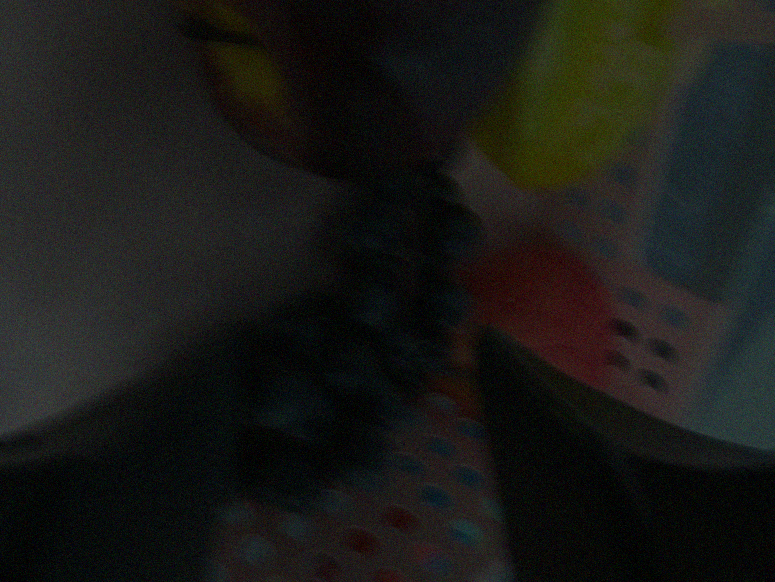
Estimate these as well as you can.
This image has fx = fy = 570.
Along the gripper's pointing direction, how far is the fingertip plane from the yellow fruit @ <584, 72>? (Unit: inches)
Looks like 2.0 in.

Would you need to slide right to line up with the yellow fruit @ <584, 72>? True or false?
True

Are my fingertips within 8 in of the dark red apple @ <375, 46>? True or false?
True

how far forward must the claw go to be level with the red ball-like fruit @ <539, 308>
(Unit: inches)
Something like 1.2 in.

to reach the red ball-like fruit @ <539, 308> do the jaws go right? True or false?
True

